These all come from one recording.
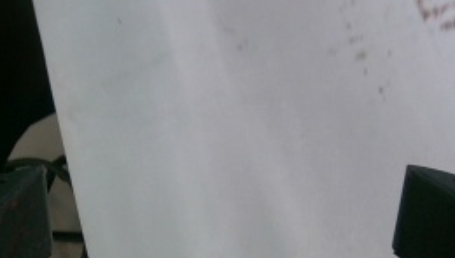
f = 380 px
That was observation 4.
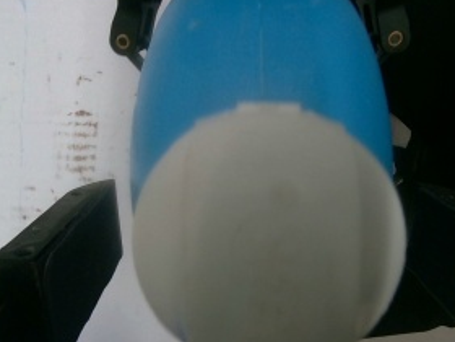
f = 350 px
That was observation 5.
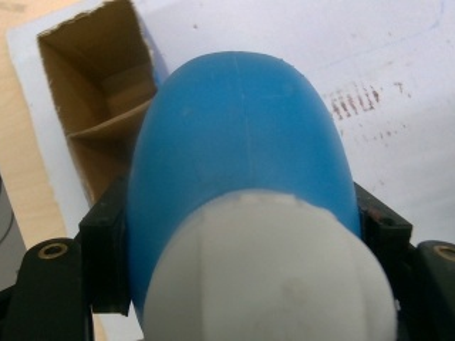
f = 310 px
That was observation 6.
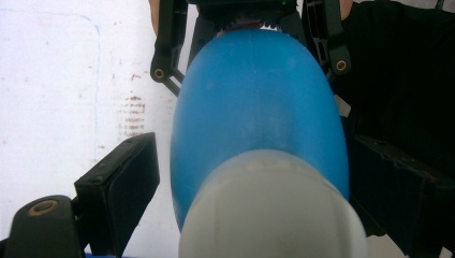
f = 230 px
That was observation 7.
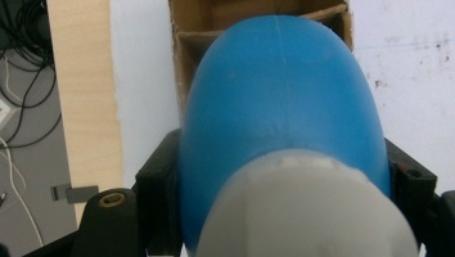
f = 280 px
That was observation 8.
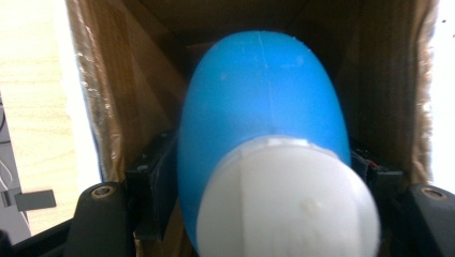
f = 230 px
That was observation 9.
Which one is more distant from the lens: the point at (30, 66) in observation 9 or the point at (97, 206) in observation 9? The point at (30, 66) in observation 9 is further away.
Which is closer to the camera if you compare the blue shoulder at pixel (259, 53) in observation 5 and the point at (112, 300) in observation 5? The blue shoulder at pixel (259, 53) in observation 5 sits closer.
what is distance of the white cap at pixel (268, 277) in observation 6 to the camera The white cap at pixel (268, 277) in observation 6 sits about 5.5 cm away.
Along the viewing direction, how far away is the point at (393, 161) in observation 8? About 7.7 cm from the camera.
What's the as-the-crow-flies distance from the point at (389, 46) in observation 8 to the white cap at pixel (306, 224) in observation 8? That's roughly 31.9 cm.
